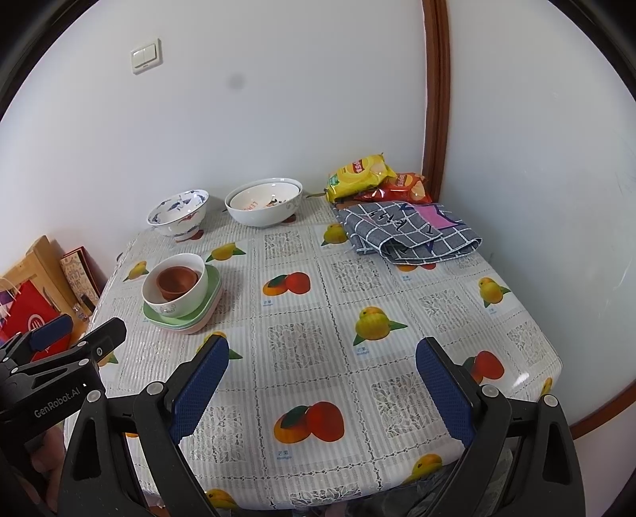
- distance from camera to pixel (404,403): 10.5 inches
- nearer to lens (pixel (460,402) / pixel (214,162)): Pixel (460,402)
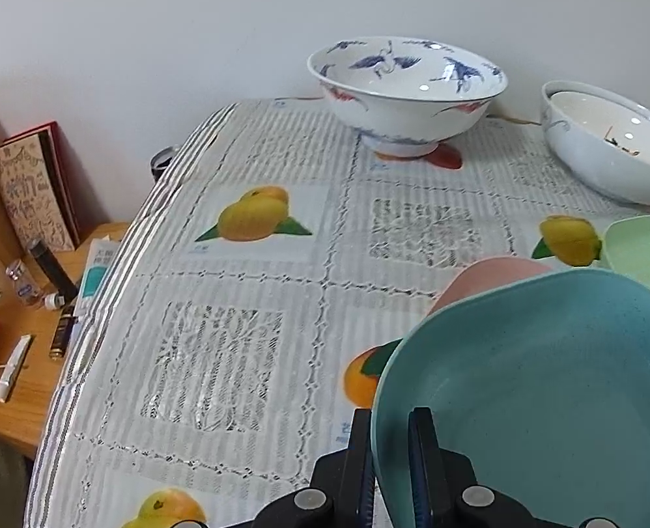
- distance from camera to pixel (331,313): 9.5 inches
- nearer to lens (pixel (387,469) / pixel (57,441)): Pixel (387,469)
